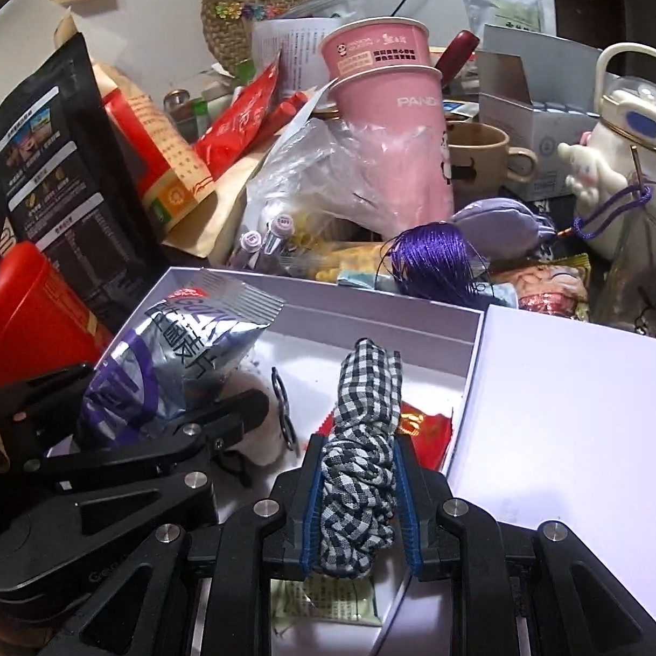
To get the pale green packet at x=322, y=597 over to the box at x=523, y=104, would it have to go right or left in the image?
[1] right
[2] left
1
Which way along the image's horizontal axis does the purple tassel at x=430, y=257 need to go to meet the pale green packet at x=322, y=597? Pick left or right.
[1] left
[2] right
1
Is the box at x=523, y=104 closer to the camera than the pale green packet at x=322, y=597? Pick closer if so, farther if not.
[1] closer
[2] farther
2
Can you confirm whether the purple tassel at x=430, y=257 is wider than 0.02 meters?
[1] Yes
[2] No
1
